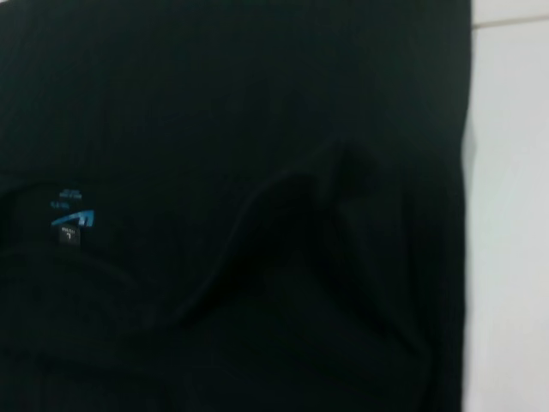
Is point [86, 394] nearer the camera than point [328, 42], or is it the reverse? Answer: point [86, 394]
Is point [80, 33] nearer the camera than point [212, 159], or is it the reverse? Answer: point [212, 159]
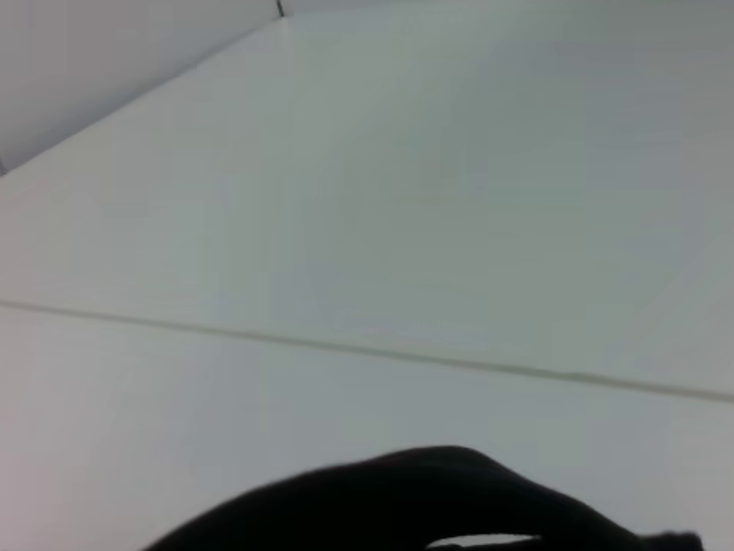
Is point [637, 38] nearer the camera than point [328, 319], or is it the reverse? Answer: point [328, 319]
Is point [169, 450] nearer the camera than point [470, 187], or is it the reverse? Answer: point [169, 450]
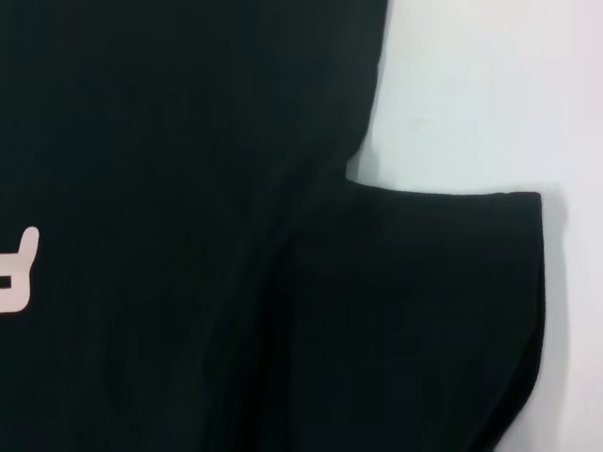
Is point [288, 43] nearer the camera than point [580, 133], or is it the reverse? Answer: point [580, 133]
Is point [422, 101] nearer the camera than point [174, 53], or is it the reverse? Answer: point [422, 101]
